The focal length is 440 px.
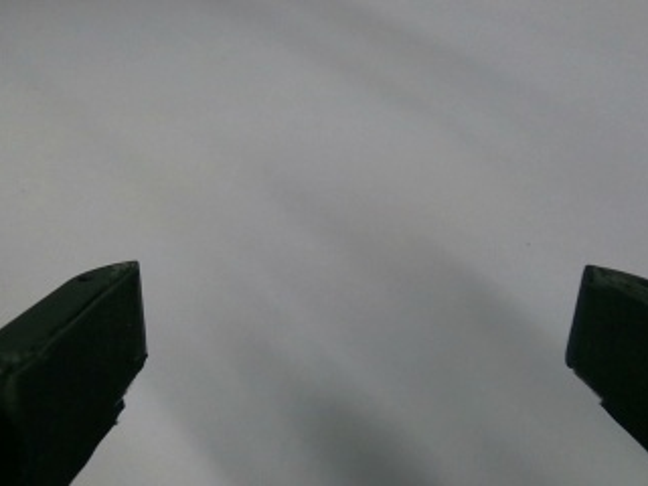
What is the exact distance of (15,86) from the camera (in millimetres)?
234

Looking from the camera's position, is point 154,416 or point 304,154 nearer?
point 154,416

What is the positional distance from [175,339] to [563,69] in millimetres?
243

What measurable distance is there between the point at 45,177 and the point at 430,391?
193mm

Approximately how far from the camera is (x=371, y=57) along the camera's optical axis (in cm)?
24.8

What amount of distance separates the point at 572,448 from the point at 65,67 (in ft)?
0.974

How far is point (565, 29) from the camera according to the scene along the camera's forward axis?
0.869 feet

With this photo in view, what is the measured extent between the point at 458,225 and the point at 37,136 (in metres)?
0.208

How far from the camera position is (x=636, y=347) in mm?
77

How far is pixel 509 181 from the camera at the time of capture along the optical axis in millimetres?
203

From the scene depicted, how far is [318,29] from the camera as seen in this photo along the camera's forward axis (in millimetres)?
262

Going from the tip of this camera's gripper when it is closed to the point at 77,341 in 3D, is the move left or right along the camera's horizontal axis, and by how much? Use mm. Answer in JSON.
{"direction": "left", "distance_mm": 41}

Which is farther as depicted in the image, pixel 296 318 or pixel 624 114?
pixel 624 114

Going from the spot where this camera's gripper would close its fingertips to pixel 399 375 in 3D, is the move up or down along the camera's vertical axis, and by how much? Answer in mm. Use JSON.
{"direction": "down", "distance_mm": 38}

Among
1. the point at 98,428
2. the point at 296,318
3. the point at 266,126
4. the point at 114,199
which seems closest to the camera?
the point at 98,428

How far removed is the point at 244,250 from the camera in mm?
182

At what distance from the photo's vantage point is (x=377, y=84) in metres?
0.236

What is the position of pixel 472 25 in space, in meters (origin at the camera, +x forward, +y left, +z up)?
(0.266, -0.089, 0.131)

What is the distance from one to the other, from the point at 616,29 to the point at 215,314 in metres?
0.283

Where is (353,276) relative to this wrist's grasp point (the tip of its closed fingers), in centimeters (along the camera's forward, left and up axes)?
(6.4, -0.6, -0.5)

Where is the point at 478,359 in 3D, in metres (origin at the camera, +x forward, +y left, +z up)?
(0.159, -0.056, -0.042)

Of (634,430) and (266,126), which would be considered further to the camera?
(266,126)

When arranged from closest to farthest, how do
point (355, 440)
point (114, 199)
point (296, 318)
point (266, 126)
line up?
1. point (355, 440)
2. point (296, 318)
3. point (114, 199)
4. point (266, 126)

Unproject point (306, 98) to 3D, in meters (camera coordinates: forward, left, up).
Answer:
(0.230, 0.009, 0.076)

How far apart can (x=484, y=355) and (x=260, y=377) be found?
8.1cm

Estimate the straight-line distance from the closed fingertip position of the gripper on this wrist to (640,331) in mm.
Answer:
61

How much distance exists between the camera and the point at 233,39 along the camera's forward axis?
256mm
